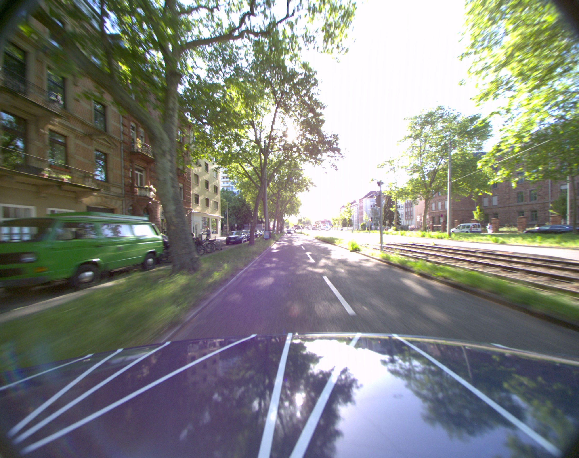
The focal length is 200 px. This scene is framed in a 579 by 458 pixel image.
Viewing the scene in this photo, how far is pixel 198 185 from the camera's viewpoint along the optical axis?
29791mm

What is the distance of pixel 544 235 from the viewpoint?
1951 centimetres

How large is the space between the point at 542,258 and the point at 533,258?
0.33m

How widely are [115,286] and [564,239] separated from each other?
26365mm

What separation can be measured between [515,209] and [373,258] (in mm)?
51743

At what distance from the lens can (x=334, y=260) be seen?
1050cm

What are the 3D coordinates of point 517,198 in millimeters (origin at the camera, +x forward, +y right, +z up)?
(40584, 45376, 6563)

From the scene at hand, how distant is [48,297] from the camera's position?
16.8 feet

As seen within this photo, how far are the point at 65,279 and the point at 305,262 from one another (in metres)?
8.00

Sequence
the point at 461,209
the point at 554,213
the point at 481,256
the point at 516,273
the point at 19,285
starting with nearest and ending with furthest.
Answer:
the point at 19,285
the point at 516,273
the point at 481,256
the point at 554,213
the point at 461,209

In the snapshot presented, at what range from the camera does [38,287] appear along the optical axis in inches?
164

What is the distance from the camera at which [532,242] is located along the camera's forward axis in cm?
1622

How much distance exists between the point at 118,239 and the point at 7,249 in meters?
2.25

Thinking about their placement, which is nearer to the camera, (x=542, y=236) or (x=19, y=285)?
(x=19, y=285)

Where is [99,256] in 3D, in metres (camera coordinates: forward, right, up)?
(5.60, -5.26, -0.69)

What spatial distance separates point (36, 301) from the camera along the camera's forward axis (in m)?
4.90

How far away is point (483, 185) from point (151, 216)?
145 feet

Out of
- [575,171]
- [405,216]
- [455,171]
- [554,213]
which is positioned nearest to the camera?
[575,171]

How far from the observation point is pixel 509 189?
42.0 meters

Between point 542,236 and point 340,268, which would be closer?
point 340,268

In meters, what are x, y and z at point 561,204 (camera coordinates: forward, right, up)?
(29.42, 39.21, 3.93)

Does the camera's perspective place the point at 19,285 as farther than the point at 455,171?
No

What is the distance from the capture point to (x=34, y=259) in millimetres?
4217
